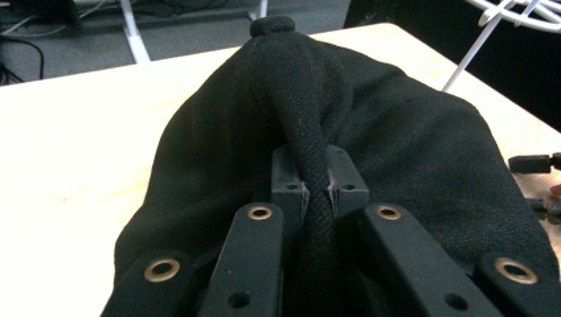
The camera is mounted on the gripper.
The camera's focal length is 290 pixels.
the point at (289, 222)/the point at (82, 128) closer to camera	The point at (289, 222)
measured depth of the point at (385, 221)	2.8 inches
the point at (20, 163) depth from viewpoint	11.4 inches
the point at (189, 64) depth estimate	17.3 inches
